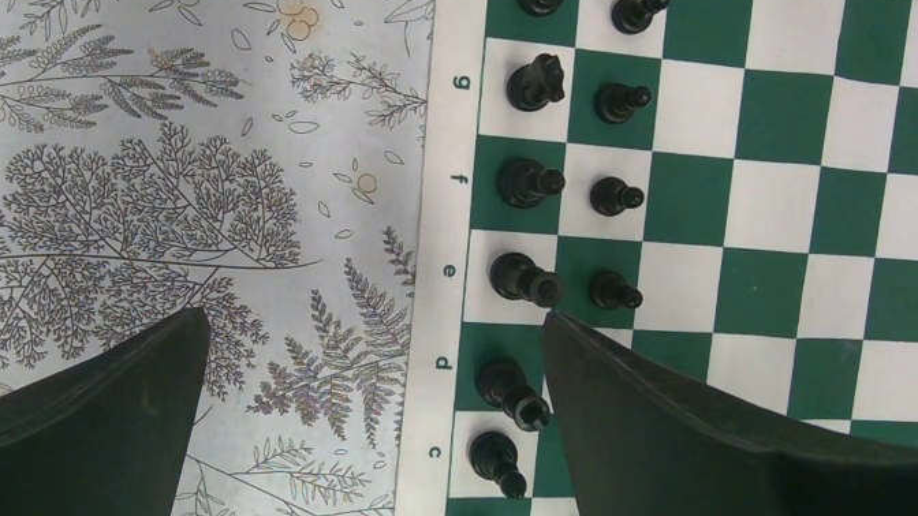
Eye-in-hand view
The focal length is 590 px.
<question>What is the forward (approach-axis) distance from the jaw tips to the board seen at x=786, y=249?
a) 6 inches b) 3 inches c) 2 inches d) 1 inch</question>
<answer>b</answer>
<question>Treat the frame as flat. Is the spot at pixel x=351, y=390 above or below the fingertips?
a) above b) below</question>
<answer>b</answer>
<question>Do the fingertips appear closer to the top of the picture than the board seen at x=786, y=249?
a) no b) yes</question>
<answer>a</answer>
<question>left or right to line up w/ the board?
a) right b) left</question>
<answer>a</answer>
